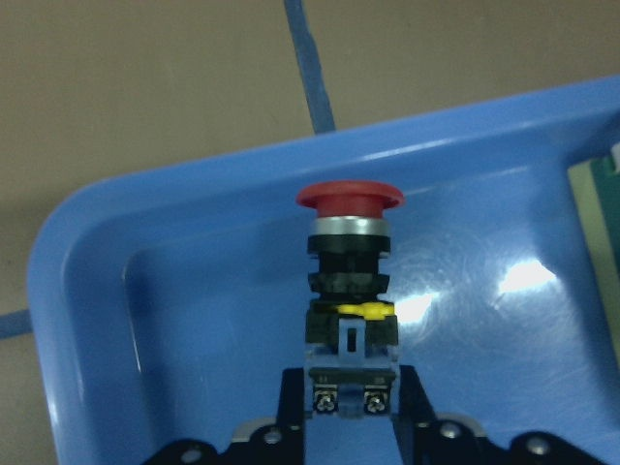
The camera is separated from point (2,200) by 0.199 m.
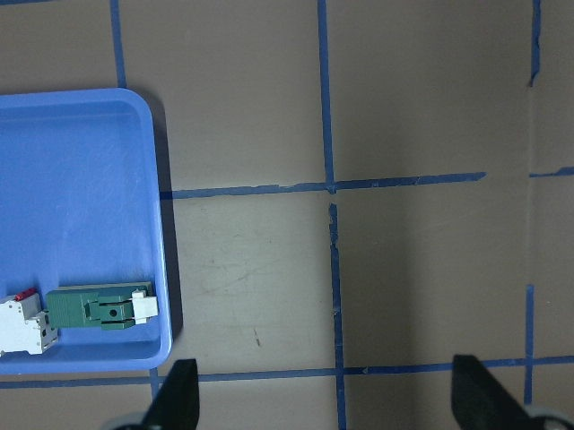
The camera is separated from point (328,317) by 0.523 m.
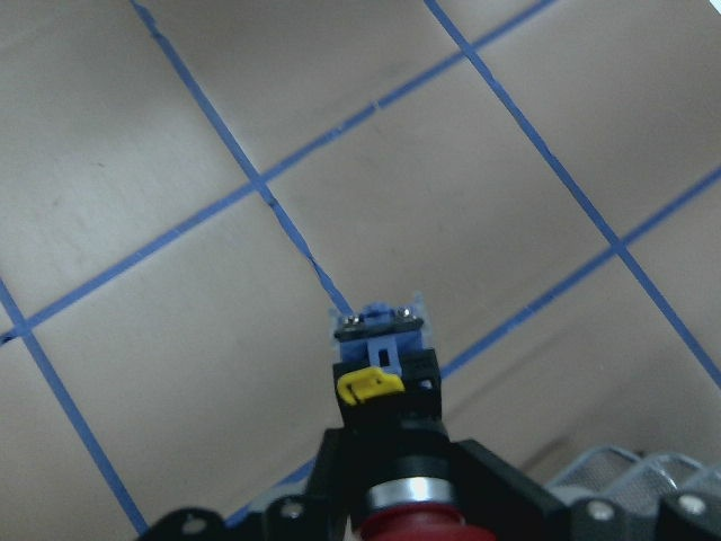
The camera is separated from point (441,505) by 0.135 m.
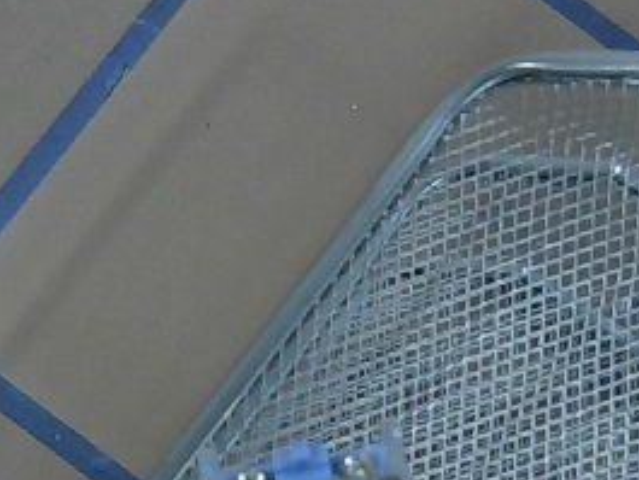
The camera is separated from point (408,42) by 0.424 m.
